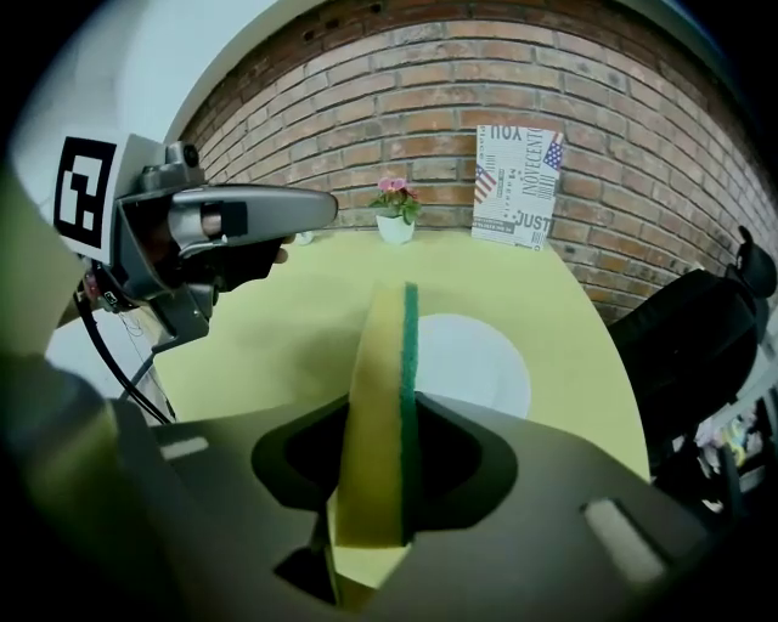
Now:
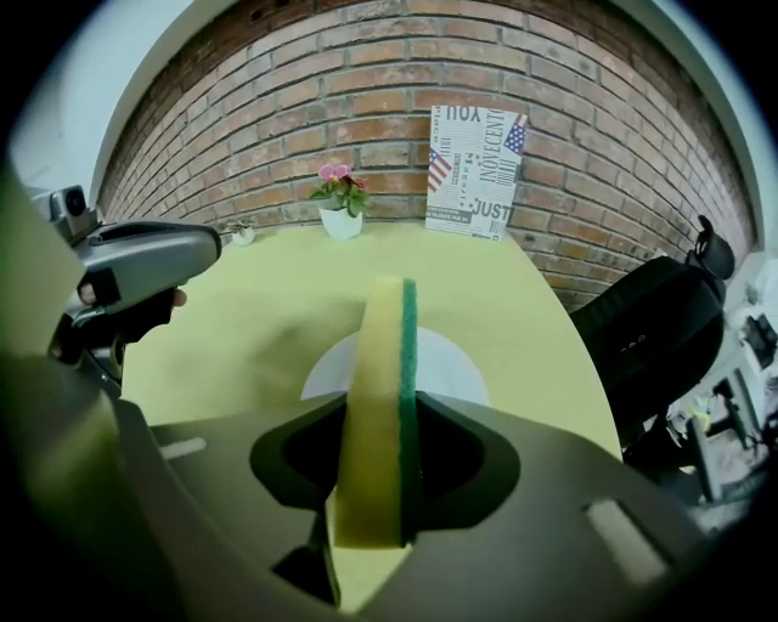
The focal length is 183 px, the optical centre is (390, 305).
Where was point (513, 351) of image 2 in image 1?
[549, 346]
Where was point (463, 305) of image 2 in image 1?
[506, 305]
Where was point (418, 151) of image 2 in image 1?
[465, 166]
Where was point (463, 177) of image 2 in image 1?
[507, 191]
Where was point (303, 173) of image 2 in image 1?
[360, 183]
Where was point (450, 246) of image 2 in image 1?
[494, 254]
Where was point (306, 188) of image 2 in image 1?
[363, 197]
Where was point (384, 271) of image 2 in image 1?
[435, 273]
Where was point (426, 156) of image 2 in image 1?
[472, 171]
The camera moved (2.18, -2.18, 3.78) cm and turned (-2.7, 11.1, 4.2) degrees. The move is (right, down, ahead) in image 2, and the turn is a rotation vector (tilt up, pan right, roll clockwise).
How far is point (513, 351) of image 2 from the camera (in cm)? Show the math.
In image 1: (549, 346)
Lens distortion: too large to triangulate
Estimated depth ≈ 17.2 cm
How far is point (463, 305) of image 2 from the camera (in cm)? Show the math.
In image 1: (506, 305)
Lens distortion: too large to triangulate
Estimated depth ≈ 22.5 cm
